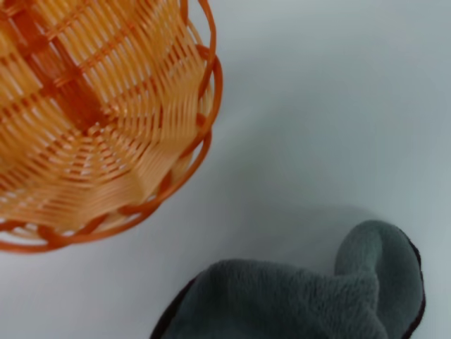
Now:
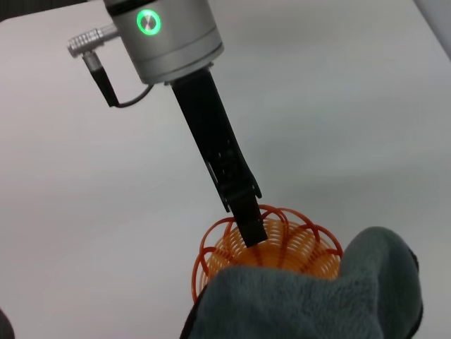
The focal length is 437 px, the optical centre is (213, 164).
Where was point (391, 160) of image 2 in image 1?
out of view
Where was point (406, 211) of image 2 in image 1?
out of view
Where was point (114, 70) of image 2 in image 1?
out of view
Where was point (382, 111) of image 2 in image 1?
out of view
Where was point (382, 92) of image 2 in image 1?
out of view
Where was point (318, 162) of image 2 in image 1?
out of view
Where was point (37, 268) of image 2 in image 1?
out of view
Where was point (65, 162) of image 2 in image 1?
out of view
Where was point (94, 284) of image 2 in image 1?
out of view
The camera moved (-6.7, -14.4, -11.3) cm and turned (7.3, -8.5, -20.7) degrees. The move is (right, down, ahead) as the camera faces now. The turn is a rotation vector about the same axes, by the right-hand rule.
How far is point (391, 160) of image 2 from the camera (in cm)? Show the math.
Same point in image 1: out of view, so can't triangulate
Estimated depth ≈ 44.8 cm
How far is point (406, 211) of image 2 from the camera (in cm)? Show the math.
Same point in image 1: out of view, so can't triangulate
Estimated depth ≈ 43.6 cm
